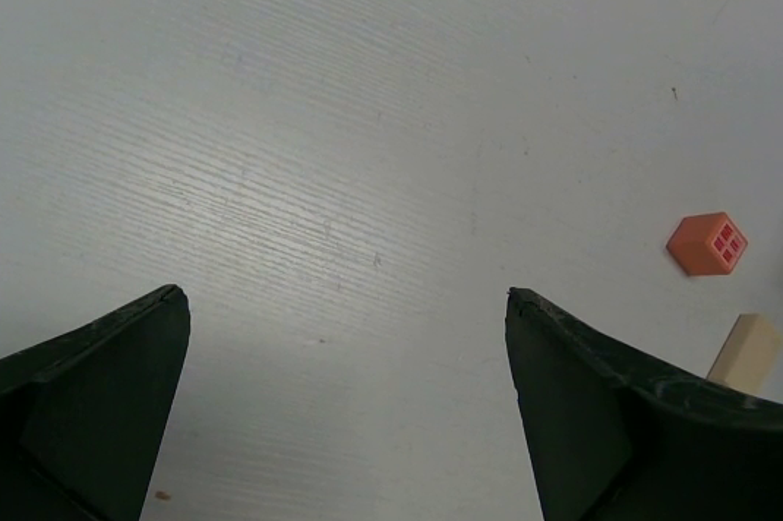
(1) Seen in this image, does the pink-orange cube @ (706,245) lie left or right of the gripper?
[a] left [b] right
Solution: [b]
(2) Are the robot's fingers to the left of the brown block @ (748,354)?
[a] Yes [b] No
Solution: [a]
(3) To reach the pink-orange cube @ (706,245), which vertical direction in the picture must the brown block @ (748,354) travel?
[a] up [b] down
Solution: [a]
